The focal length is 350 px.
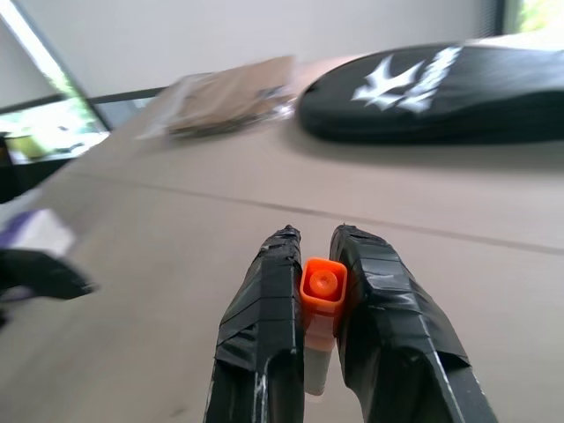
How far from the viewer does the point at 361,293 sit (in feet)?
0.214

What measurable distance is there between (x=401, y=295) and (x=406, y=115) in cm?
26.9

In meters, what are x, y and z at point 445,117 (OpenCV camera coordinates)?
(0.138, -0.076, 0.278)

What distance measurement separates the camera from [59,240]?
34.4 centimetres

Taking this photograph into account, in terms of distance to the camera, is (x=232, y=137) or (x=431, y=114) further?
(x=232, y=137)

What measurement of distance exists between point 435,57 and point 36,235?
0.440 meters

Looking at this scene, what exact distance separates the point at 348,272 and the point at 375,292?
0.42 inches

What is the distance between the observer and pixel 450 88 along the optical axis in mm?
303

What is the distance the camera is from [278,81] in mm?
474

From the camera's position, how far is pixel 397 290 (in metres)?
0.064

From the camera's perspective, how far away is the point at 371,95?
34.0 centimetres

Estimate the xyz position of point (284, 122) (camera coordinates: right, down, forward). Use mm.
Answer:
(10, -110, 431)

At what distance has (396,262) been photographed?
0.239ft

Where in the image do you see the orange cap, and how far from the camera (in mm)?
(321, 284), 72 mm

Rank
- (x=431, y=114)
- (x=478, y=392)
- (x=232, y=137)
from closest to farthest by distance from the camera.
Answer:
(x=478, y=392) < (x=431, y=114) < (x=232, y=137)

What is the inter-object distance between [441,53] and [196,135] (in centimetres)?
32.6

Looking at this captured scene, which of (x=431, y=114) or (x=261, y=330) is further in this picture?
(x=431, y=114)

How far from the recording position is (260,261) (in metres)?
0.079
